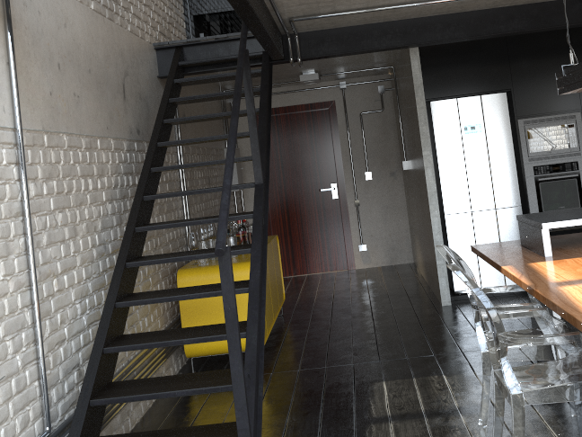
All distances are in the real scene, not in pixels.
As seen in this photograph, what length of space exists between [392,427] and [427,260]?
13.2ft

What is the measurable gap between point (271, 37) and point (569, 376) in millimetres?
2918

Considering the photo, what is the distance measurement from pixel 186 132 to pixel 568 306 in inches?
184

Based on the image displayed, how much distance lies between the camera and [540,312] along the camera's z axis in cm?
351

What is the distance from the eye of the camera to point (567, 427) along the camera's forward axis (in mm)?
3985

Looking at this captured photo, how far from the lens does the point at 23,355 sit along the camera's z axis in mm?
3436

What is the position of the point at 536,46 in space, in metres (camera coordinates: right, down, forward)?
(2.30, -1.60, 7.25)

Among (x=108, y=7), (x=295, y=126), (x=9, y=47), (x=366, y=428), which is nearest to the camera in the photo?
(x=9, y=47)

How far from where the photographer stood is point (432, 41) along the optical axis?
241 inches

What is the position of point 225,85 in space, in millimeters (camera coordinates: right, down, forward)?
(-786, -1591, 9476)

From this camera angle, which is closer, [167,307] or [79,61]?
[79,61]

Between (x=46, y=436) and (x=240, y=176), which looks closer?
(x=46, y=436)

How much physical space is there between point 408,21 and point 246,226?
2.13 m

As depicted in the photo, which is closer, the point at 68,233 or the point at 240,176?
the point at 68,233

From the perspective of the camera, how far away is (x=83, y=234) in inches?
168

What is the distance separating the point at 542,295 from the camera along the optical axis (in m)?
3.48

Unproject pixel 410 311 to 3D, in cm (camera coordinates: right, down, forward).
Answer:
(107, 83, 729)

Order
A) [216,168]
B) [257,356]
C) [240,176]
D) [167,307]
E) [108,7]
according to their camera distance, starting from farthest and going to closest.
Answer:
[240,176]
[216,168]
[167,307]
[108,7]
[257,356]

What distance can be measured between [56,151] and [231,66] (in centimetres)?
252

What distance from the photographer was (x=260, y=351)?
3.86 m

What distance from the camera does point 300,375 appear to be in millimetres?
5596

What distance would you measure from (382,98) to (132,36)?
16.9 feet

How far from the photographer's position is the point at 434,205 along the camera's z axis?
7277 millimetres
